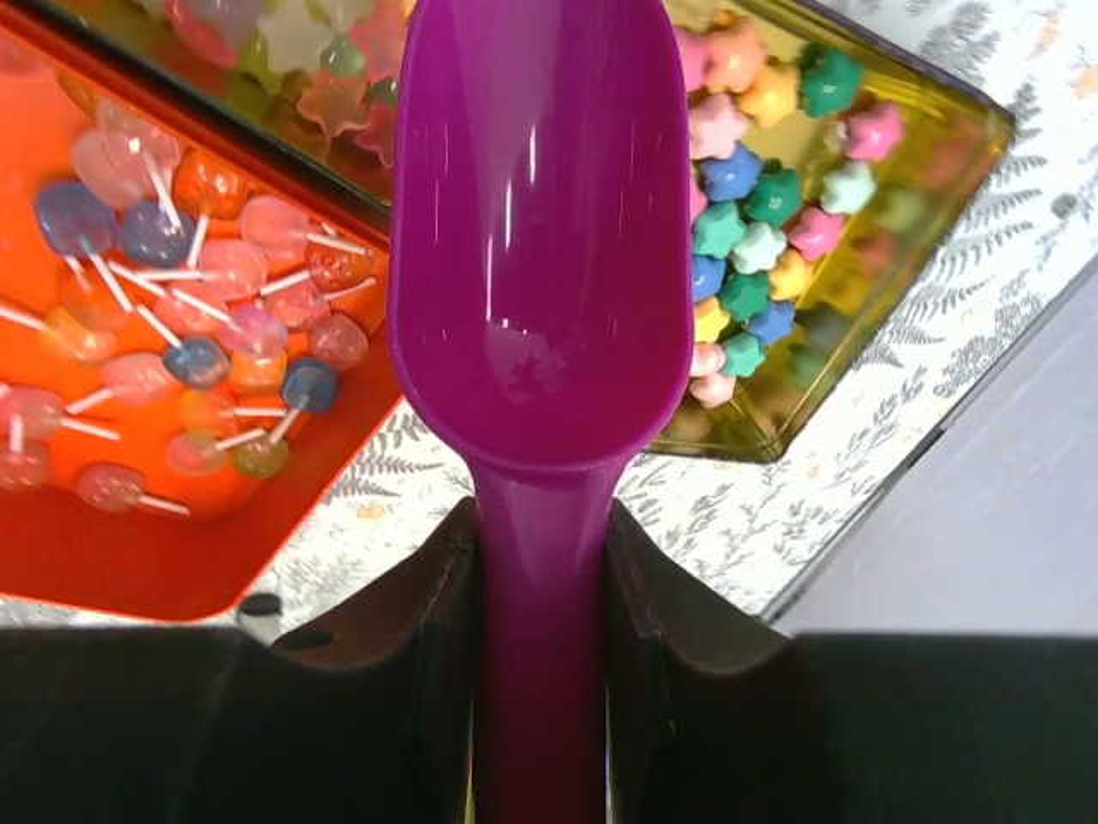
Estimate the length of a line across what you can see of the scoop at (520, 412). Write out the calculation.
Physical size ≈ 3.9 cm
Edge pixels: (419, 412), (671, 412)
Size in pixels = 671 − 419 = 252 px
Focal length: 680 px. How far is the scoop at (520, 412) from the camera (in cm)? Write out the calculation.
Distance = focal length × physical size ÷ size in pixels = 680 × 3.9 ÷ 252 = 10.5 cm
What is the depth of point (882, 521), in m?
0.516
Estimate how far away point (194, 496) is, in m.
0.296
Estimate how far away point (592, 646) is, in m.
0.106
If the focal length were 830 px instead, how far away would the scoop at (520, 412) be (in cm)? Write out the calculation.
Distance = focal length × physical size ÷ size in pixels = 830 × 3.9 ÷ 252 = 12.8 cm
